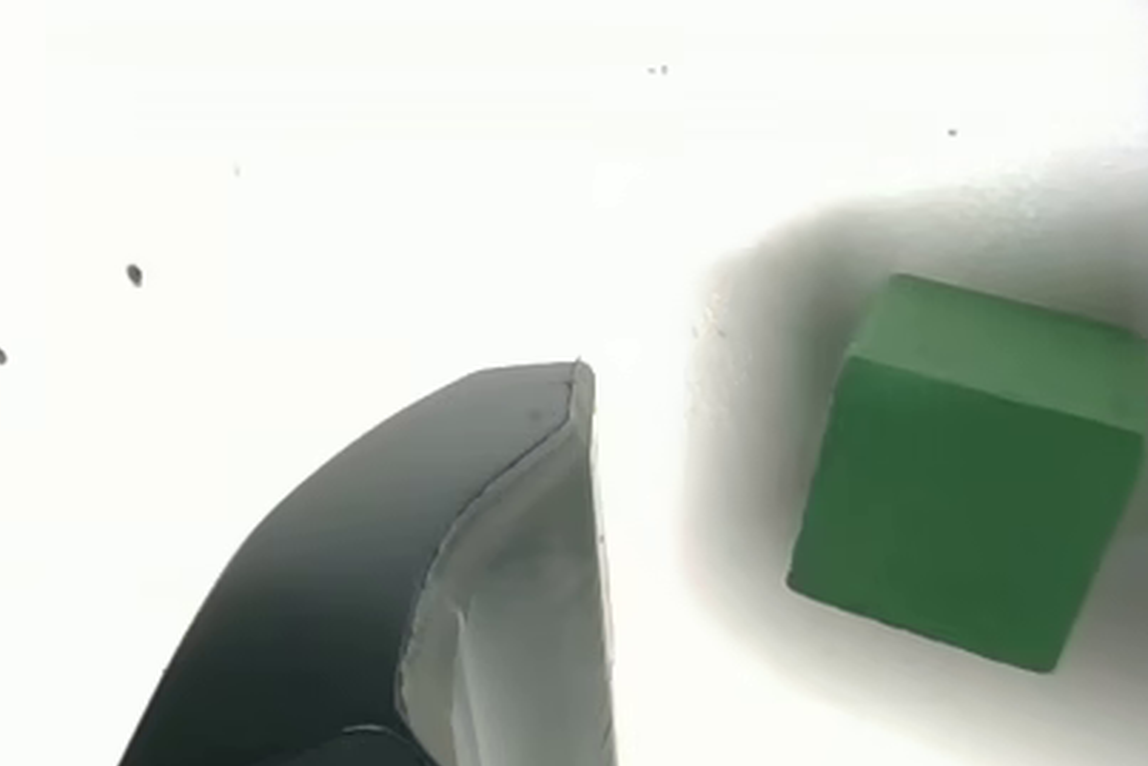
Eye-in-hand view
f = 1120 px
Prompt: What does the green cube at (972, 468) measure across in meters?
Response: That'd be about 0.039 metres.

Prompt: Estimate the distance from the camera to the green cube at (972, 468). (Unit: meters)
Response: The green cube at (972, 468) sits about 0.148 metres away.

